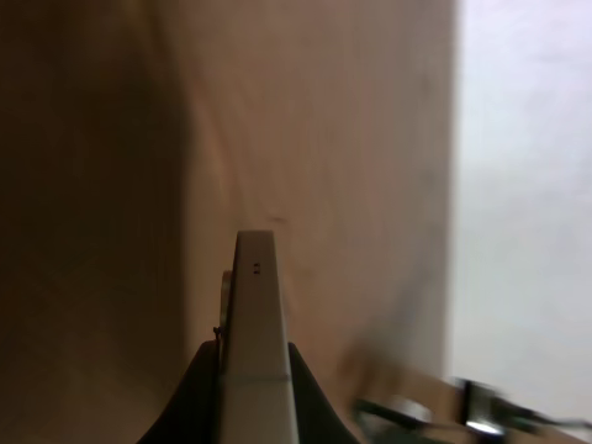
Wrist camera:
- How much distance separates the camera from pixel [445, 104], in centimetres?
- About 47 centimetres
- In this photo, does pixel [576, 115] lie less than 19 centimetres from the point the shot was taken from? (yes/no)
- No
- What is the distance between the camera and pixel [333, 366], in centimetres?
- About 37 centimetres
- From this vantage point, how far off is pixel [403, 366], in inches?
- About 26 inches
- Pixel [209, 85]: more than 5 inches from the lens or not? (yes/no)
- Yes
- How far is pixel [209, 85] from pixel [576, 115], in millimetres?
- About 433 millimetres
